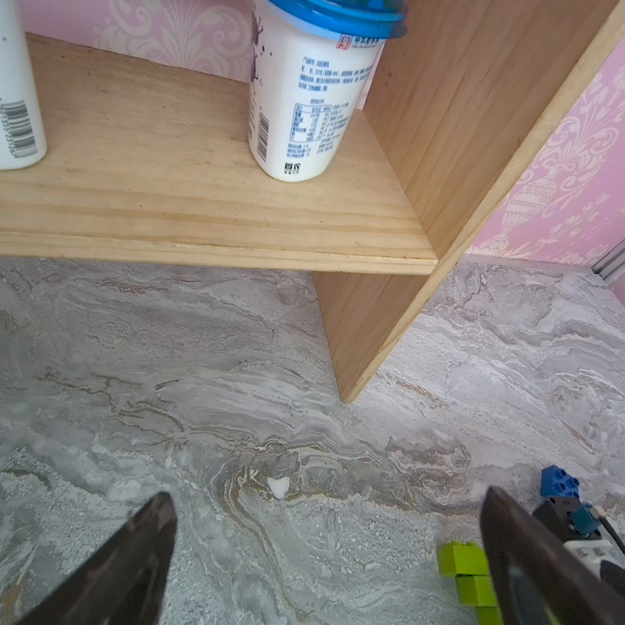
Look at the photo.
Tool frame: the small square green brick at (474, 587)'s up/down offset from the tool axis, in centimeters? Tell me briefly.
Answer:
The small square green brick at (474, 587) is 25.0 cm down.
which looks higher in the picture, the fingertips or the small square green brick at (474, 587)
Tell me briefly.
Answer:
The fingertips are higher in the picture.
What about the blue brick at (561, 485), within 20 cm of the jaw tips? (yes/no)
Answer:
no
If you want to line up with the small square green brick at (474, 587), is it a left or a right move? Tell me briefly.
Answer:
I'm going with right.
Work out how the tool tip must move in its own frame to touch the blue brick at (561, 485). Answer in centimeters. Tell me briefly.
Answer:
Shift 26.1 cm right, 25.9 cm down and 20.5 cm forward.
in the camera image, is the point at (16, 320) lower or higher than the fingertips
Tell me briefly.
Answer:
In the camera image, the point at (16, 320) appears higher than the fingertips.
